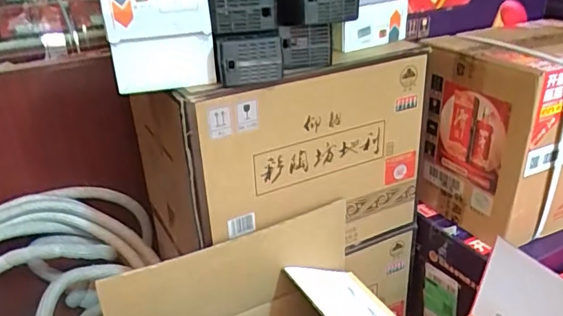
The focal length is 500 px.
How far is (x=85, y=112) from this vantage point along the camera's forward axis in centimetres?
89.0

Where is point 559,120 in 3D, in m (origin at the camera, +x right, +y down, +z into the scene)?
(0.387, -0.052, 0.690)

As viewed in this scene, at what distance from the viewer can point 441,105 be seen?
0.813 m

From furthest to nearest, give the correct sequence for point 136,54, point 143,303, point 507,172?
1. point 507,172
2. point 143,303
3. point 136,54

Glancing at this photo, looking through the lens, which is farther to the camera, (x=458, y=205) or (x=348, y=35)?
(x=458, y=205)

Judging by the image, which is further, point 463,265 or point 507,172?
point 463,265

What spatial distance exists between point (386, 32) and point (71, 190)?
0.649 m

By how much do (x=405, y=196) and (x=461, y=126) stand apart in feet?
0.478

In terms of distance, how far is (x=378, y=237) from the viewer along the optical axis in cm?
85.1

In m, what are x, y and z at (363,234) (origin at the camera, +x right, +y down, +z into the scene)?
(0.136, 0.127, 0.825)

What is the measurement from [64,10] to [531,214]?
0.838 m

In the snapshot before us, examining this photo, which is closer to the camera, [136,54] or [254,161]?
[136,54]

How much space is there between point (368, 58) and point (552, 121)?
0.886ft

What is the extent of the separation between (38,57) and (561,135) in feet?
2.661

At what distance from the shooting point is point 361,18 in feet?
2.251

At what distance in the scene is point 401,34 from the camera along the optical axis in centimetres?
80.7

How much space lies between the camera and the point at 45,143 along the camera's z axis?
918 millimetres

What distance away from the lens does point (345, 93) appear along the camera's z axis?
0.680 meters

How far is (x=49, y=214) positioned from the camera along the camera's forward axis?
916mm

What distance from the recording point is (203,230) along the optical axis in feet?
2.175

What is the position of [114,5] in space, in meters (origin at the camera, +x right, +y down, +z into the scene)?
(-0.174, -0.159, 0.519)

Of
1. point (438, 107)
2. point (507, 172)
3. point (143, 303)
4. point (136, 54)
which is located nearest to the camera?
point (136, 54)

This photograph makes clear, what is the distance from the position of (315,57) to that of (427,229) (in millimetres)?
379
